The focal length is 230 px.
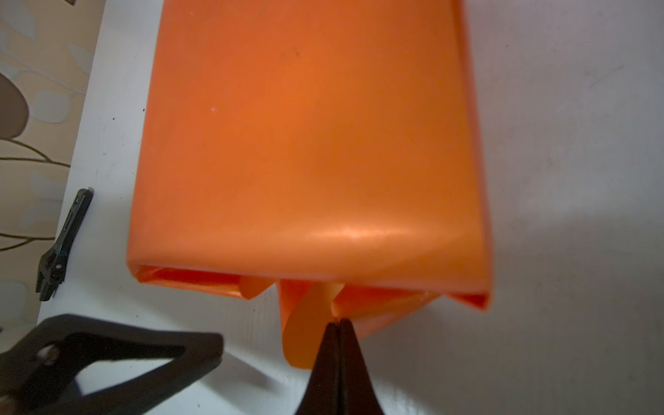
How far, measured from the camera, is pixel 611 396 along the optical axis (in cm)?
7.7

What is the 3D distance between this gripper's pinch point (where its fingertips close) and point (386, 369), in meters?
0.040

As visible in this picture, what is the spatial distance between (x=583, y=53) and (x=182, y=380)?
0.733 ft

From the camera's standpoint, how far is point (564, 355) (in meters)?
0.084

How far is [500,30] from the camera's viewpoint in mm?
108

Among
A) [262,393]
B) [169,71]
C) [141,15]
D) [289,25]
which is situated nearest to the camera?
[289,25]

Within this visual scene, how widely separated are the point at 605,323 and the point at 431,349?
0.061 m

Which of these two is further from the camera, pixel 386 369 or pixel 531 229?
pixel 386 369

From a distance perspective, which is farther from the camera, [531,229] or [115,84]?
[115,84]

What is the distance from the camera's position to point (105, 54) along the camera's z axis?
42.8 cm

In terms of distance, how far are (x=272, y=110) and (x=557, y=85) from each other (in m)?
0.114

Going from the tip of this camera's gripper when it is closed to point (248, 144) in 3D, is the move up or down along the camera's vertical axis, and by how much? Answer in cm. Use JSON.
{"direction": "up", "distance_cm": 6.8}

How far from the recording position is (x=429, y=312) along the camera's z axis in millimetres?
108

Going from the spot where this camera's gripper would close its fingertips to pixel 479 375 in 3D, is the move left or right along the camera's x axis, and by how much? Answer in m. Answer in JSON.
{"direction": "right", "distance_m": 0.058}

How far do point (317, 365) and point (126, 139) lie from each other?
0.402m

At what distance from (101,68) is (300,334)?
60.7 cm

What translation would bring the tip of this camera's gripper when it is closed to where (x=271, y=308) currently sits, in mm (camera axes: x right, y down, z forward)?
(-43, 15, 59)

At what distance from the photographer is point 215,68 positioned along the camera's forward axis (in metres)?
0.091

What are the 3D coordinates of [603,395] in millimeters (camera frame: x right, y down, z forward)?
(89, 62, 78)

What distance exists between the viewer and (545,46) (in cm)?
9.9

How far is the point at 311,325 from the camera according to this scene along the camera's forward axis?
10.5 cm

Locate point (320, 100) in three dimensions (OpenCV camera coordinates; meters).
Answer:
(-0.005, -0.028, 0.068)

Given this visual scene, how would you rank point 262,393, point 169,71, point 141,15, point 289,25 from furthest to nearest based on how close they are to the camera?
point 141,15
point 262,393
point 169,71
point 289,25

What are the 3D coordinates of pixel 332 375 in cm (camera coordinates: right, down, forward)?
(-0.2, 4.4, 6.3)

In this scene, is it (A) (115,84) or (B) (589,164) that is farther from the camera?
(A) (115,84)

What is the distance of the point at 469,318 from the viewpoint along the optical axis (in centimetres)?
10.0

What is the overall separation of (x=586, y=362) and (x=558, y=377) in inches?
0.40
